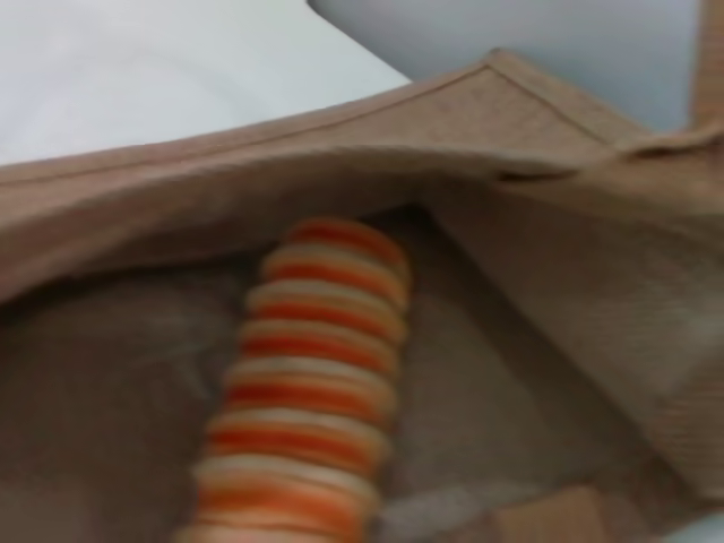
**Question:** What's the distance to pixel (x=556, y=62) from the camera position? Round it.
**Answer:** I'd say 0.37 meters.

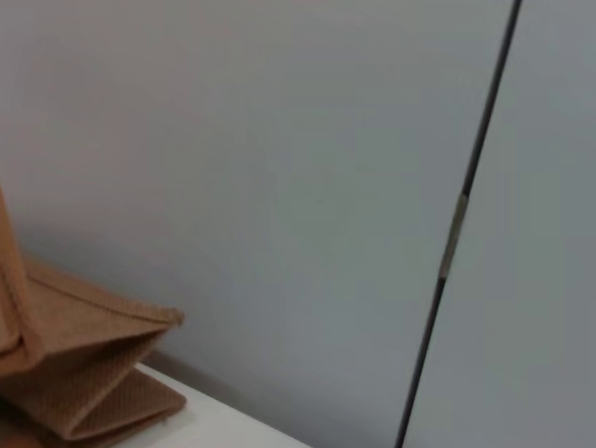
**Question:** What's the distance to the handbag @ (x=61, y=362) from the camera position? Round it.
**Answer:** I'd say 0.33 meters.

